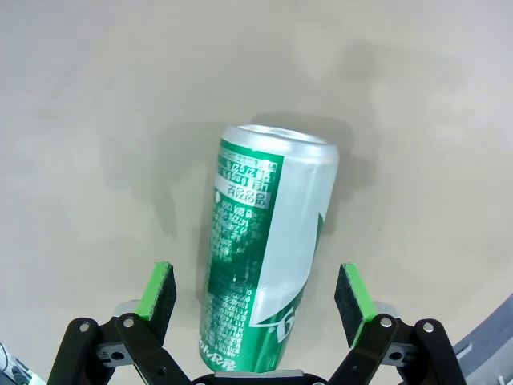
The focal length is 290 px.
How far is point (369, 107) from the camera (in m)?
0.14
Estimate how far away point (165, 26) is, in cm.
12.6
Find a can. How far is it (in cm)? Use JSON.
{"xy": [276, 172], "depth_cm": 10.2}
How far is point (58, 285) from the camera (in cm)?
17.5
